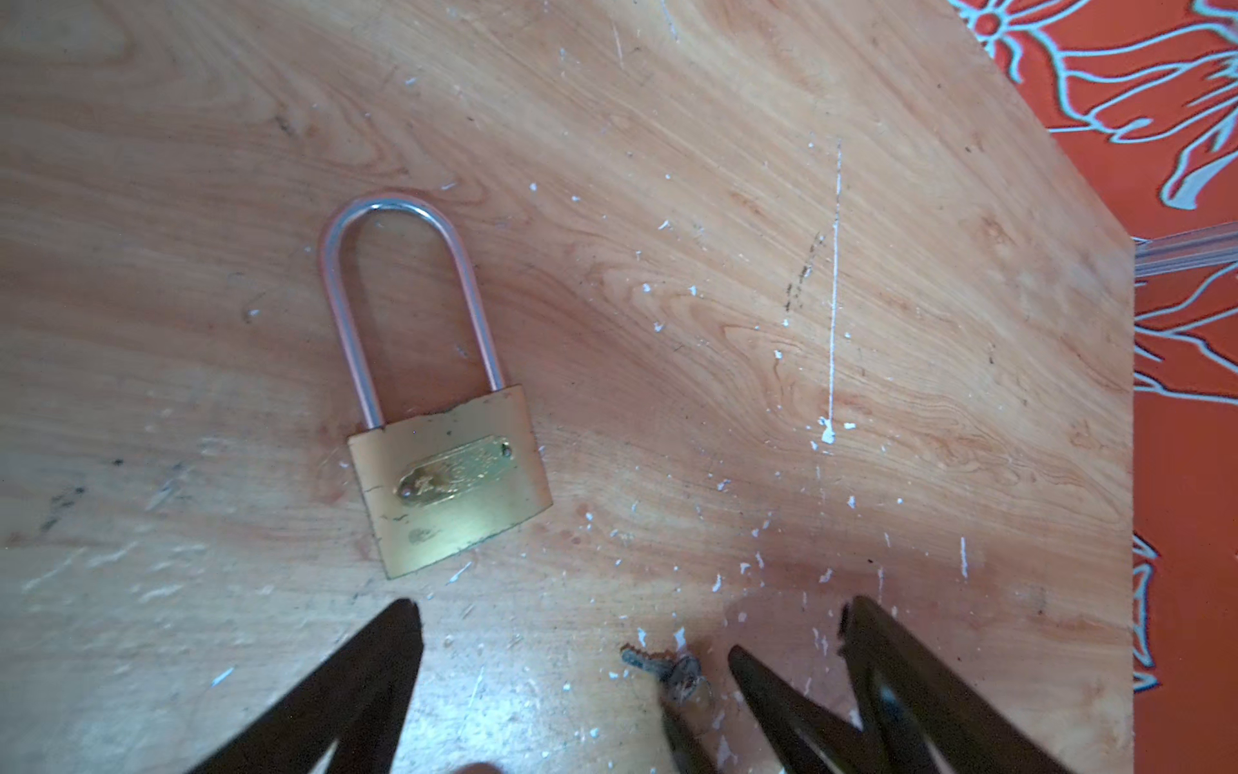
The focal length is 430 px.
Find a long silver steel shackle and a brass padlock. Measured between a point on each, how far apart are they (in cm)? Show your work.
Long silver steel shackle: pixel (389, 200), depth ≈ 14.9 cm
Brass padlock: pixel (449, 471), depth ≈ 14.5 cm
Difference across the image ≈ 8.9 cm
Depth difference = 14.9 - 14.5 = 0.4 cm
Total distance = √(difference across the image² + depth difference²) = √(8.9² + 0.4²) = 8.9 cm
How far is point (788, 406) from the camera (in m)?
0.245
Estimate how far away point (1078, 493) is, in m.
0.437
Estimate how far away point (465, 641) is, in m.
0.159
